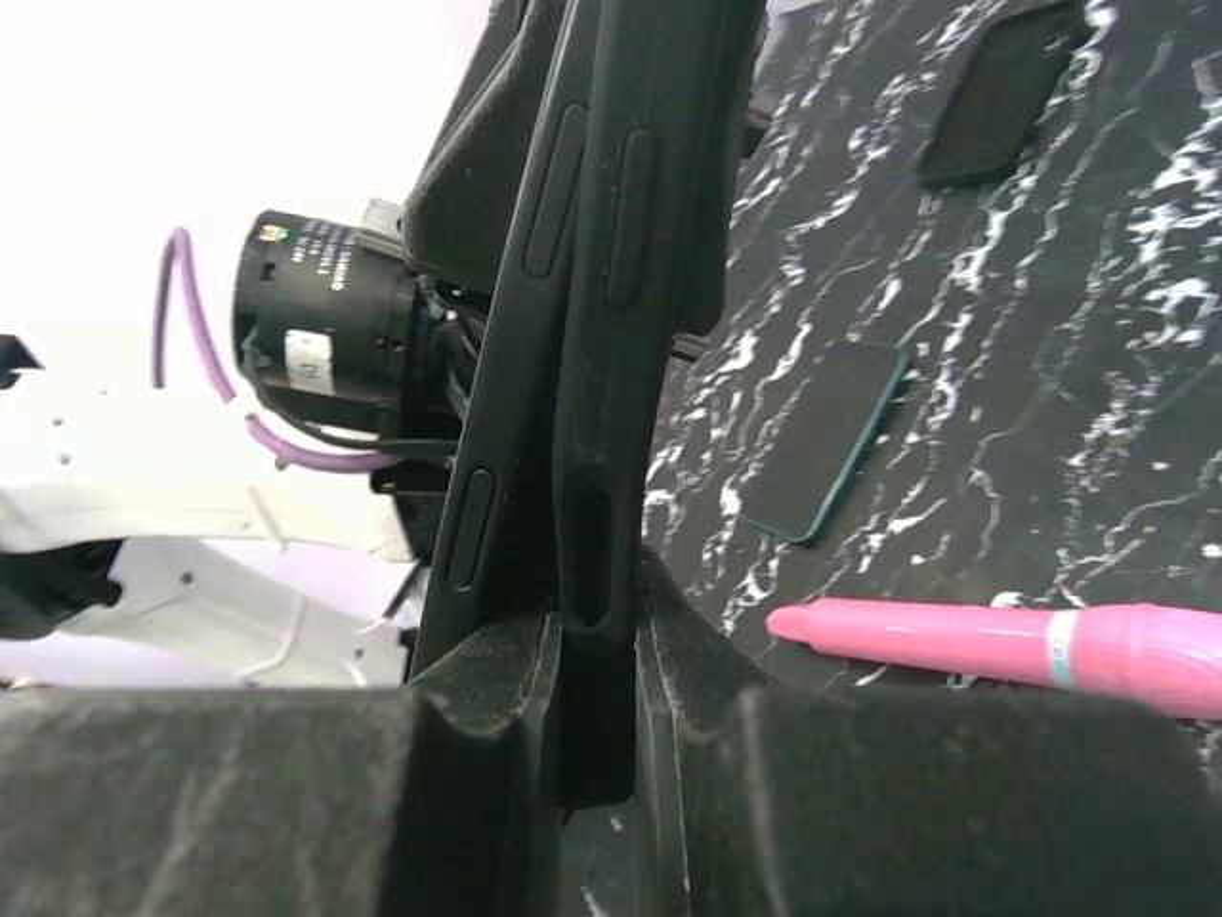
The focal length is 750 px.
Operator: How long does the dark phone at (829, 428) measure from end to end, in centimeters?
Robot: I'd say 15 cm.
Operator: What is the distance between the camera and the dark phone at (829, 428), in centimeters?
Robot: About 52 cm.
